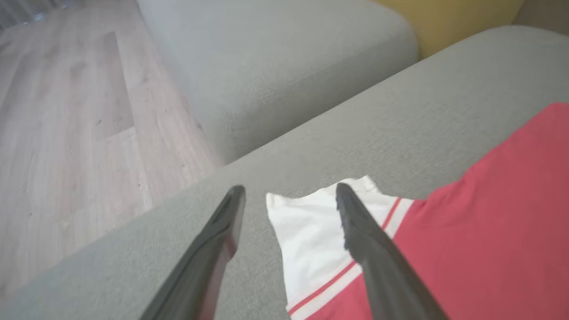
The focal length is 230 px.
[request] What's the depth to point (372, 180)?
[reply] 10.1 in.
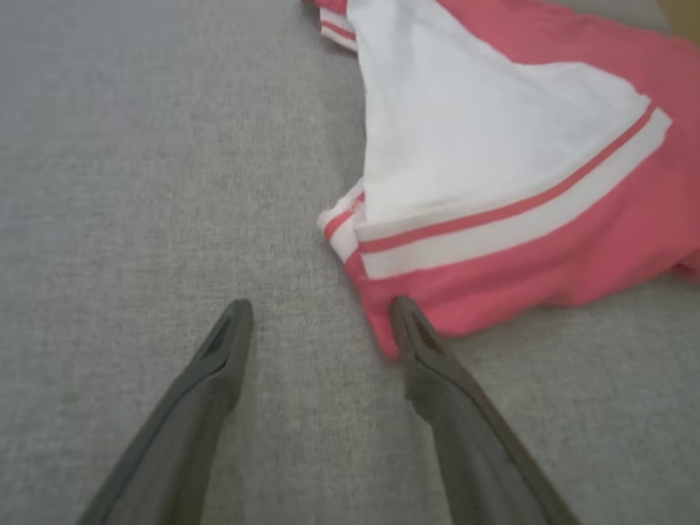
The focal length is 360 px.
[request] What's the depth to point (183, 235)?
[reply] 4.2 in.
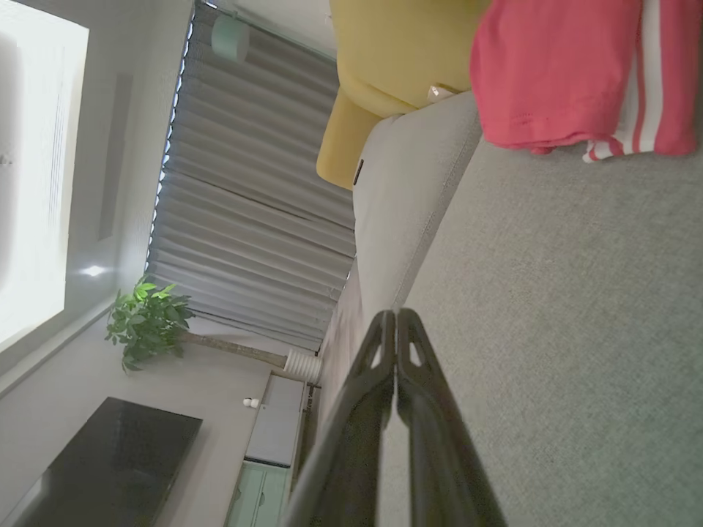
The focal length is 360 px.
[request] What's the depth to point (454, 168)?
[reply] 23.9 in.
